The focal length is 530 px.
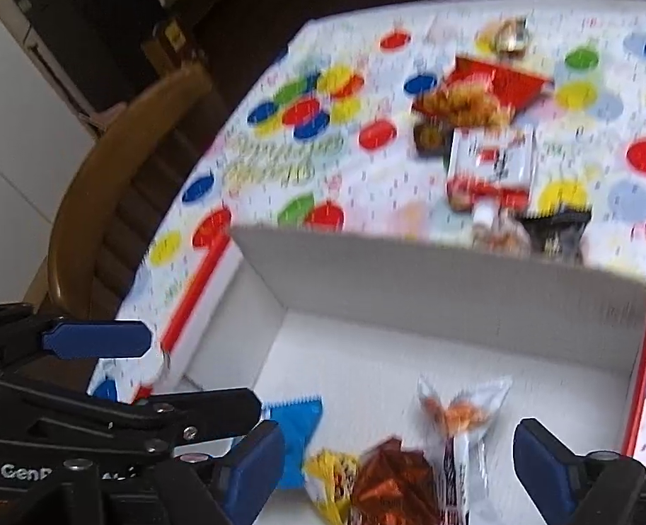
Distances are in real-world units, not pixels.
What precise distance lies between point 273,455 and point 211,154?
54.4 cm

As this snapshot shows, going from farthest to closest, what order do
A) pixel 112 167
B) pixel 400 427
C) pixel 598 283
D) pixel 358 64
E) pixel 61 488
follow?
pixel 112 167, pixel 358 64, pixel 400 427, pixel 598 283, pixel 61 488

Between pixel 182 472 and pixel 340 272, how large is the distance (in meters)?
0.270

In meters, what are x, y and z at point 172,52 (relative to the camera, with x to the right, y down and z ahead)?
(-0.720, -0.972, 2.262)

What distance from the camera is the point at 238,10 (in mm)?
2741

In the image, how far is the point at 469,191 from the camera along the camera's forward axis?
41.4 centimetres

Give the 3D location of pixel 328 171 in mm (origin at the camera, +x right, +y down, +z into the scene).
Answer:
(4, -90, 520)

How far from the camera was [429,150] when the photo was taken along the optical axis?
1.546ft

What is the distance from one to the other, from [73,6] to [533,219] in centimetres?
225.1

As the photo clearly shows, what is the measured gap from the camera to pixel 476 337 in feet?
1.130

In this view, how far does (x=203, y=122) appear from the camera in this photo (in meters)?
0.836

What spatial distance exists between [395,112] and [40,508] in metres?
0.520

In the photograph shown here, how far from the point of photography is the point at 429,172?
0.470 metres

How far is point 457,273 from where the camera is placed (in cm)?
29.8

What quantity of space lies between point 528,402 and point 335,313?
0.161m

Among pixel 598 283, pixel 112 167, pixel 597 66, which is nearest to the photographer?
pixel 598 283

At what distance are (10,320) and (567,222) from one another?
355 millimetres

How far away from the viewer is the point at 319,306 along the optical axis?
0.405m

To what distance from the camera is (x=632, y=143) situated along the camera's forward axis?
404 millimetres

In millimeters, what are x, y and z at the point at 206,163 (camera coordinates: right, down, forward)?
(-140, -117, 613)

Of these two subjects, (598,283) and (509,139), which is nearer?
(598,283)

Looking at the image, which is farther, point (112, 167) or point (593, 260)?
point (112, 167)

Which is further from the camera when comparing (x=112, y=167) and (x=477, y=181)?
(x=112, y=167)
